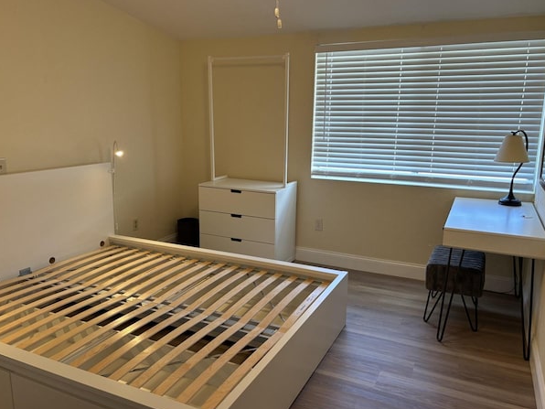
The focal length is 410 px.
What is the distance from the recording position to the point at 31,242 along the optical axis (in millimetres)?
2553

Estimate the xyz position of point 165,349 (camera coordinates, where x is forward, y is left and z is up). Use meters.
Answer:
(2.12, 0.55, -0.74)

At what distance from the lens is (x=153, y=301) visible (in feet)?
7.42

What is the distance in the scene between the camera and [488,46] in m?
2.96

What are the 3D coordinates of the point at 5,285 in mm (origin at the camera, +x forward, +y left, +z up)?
(2352, 1521, -462)

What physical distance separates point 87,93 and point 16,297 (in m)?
1.55

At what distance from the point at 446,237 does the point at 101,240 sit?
2.38m

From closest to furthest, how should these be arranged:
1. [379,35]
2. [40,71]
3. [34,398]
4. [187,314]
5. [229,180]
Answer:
[34,398] → [187,314] → [40,71] → [379,35] → [229,180]

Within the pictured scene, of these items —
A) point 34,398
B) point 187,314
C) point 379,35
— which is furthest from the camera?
point 379,35

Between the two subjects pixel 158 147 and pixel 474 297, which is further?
pixel 158 147

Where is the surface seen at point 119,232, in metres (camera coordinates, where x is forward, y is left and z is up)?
(3.51, 1.30, -0.24)

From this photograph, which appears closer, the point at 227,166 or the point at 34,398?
the point at 34,398

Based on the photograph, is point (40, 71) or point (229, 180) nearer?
point (40, 71)

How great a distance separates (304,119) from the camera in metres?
3.60

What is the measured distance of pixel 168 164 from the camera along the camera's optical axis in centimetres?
402

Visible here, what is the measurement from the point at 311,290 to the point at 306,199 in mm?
1176

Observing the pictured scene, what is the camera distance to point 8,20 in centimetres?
245

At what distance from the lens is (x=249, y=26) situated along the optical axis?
3.47m

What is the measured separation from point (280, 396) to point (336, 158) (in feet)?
7.43

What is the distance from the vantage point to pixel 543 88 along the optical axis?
112 inches

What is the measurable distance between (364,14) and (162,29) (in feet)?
5.94

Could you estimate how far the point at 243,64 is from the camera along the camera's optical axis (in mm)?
3739

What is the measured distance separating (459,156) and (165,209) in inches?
105
